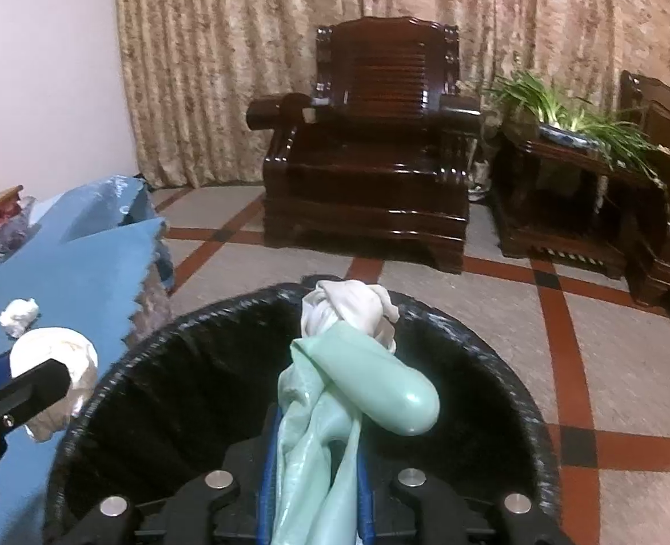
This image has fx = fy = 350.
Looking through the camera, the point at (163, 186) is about 2.46 m away.
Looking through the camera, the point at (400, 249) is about 1.42 m away.
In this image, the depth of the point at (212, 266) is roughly 1.39 m.
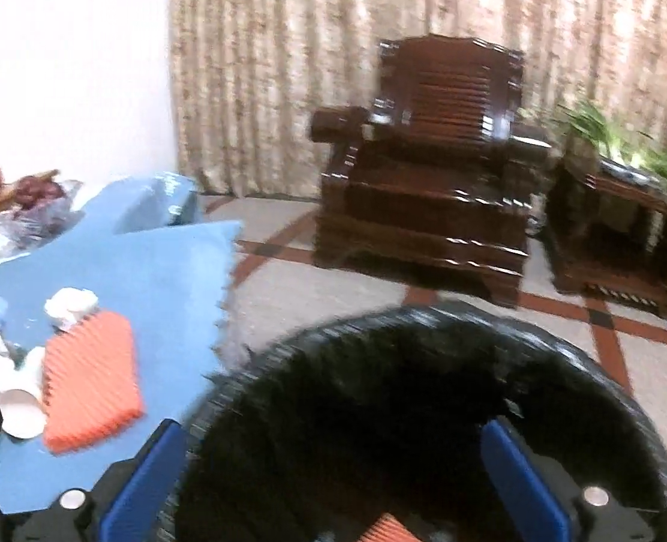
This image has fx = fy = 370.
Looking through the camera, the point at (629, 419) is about 0.19 m away.
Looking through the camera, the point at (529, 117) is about 1.44 m away.
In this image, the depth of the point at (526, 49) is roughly 1.43 m.
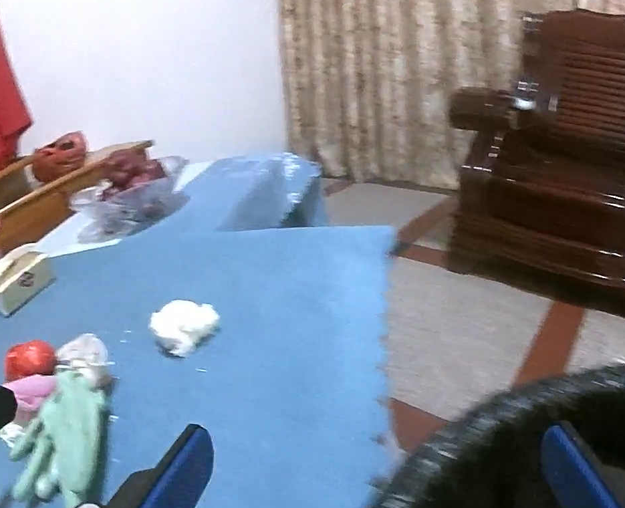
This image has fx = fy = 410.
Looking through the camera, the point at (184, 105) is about 2.06 m away.
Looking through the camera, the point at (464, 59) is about 1.83 m away.
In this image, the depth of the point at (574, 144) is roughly 1.38 m.
